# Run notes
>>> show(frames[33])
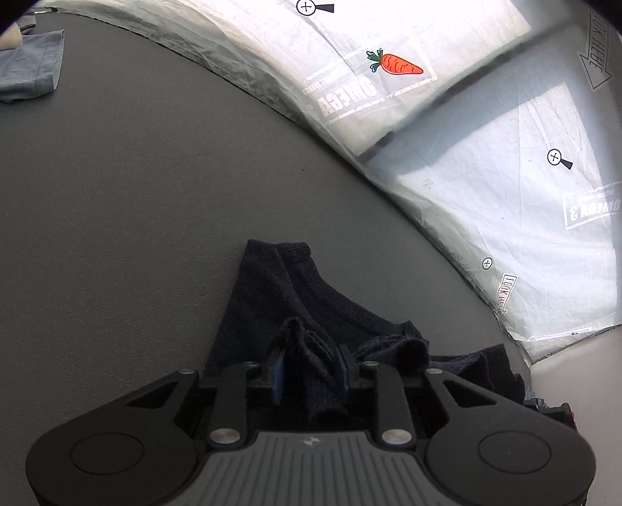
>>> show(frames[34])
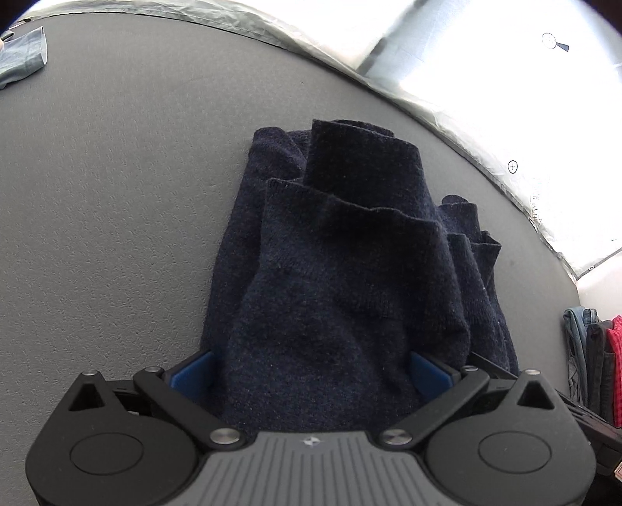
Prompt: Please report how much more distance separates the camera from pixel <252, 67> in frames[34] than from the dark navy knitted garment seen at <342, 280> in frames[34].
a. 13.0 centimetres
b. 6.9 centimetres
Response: a.

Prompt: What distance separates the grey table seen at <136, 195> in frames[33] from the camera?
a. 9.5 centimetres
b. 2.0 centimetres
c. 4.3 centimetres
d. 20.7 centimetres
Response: d.

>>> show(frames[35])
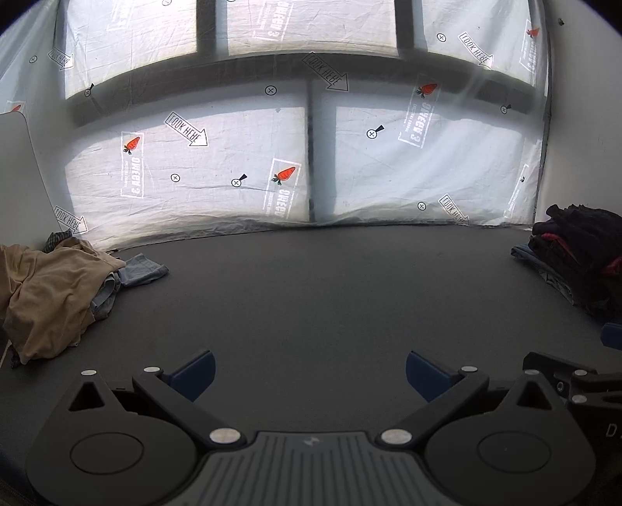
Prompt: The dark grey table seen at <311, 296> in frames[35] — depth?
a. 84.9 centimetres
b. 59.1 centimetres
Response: b.

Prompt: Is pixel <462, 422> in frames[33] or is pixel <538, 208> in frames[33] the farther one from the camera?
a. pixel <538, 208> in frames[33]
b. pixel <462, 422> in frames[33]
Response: a.

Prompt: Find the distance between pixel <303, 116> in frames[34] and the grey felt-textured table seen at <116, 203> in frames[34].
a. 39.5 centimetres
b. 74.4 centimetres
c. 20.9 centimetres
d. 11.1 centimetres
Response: c.

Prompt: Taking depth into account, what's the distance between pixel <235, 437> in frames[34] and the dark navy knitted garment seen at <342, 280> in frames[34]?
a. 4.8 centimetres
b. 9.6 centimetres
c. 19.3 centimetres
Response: b.

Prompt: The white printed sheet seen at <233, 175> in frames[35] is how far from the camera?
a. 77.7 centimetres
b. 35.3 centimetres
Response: a.

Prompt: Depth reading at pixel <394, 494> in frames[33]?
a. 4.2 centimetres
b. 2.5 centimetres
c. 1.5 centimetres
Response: a.

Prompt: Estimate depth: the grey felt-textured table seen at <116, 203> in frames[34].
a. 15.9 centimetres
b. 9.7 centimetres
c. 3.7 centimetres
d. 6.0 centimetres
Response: a.

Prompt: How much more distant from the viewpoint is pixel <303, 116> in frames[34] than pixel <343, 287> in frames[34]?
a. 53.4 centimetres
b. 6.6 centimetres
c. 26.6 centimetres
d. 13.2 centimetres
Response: d.

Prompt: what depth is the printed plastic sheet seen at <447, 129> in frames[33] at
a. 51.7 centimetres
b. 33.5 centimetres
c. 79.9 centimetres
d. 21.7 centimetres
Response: b.

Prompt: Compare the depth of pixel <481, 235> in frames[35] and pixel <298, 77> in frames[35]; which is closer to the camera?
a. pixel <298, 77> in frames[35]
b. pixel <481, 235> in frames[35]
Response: a.

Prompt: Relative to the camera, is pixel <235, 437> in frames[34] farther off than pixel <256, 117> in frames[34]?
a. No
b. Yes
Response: a.

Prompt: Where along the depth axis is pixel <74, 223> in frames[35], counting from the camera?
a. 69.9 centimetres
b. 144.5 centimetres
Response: a.

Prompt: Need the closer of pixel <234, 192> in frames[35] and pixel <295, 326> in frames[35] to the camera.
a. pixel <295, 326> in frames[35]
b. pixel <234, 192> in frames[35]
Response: a.

